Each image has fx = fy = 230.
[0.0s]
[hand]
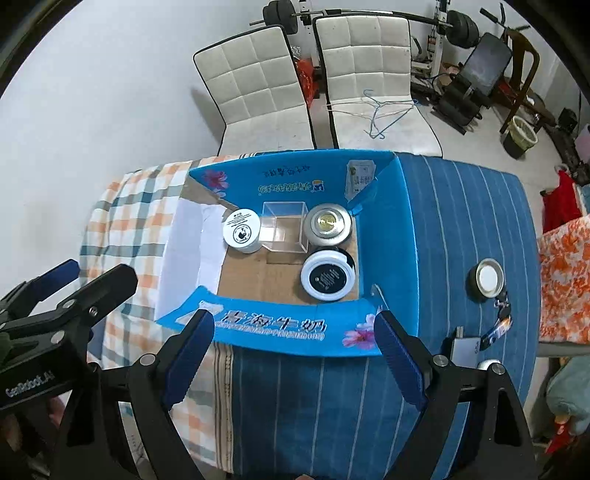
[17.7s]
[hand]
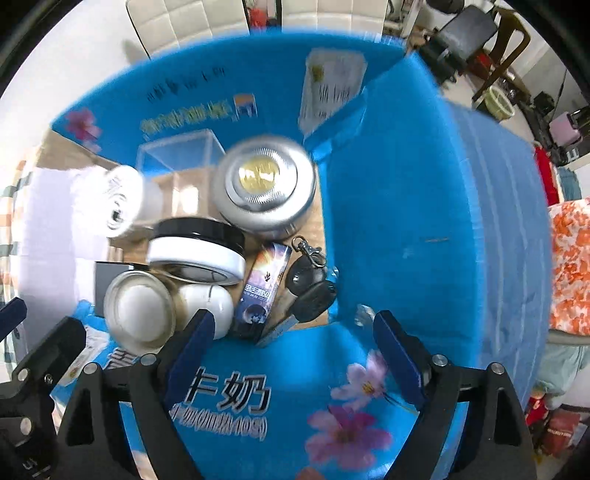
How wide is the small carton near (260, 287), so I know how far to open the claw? 2.3 centimeters
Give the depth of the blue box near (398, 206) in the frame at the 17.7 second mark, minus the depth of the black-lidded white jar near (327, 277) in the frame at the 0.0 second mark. -17.5 centimeters
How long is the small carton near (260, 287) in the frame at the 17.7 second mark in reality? 7.5 centimeters
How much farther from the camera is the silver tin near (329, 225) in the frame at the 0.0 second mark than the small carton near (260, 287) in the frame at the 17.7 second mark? 14.2 centimeters
